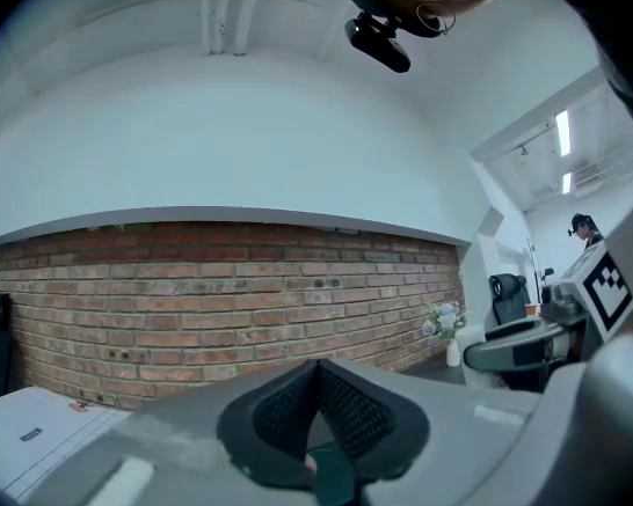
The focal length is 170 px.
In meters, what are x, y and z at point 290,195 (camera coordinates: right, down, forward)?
(-0.083, -0.189, 0.554)

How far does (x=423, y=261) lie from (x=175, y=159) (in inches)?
47.74

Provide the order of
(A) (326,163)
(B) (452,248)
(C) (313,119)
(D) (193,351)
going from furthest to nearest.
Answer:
1. (B) (452,248)
2. (C) (313,119)
3. (A) (326,163)
4. (D) (193,351)

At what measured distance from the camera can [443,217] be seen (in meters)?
0.875

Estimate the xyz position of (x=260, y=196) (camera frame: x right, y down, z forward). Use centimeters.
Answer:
(-17.2, -17.8, 51.6)

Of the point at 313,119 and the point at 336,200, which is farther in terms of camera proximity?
the point at 313,119

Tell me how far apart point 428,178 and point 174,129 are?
4.132 ft

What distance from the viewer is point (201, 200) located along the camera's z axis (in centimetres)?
44.7

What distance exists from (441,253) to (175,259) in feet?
4.507

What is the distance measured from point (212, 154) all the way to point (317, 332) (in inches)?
28.33

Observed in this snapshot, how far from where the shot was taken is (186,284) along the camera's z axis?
18.94 inches

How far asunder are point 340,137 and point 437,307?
872 millimetres

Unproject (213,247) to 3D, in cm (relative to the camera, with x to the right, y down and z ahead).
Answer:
(-35.1, -2.5, 54.8)

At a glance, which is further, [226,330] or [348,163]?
[348,163]

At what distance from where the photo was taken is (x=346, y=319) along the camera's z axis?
2.119 feet

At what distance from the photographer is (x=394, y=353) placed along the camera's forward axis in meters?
0.677

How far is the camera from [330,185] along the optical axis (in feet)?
2.047

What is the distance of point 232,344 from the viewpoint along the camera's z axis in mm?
480

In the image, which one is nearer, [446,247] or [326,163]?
[326,163]

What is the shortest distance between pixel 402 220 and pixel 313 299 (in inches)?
19.98

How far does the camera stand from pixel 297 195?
56.3cm

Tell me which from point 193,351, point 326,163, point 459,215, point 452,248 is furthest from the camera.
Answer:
point 452,248

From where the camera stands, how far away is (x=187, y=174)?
1.476 feet
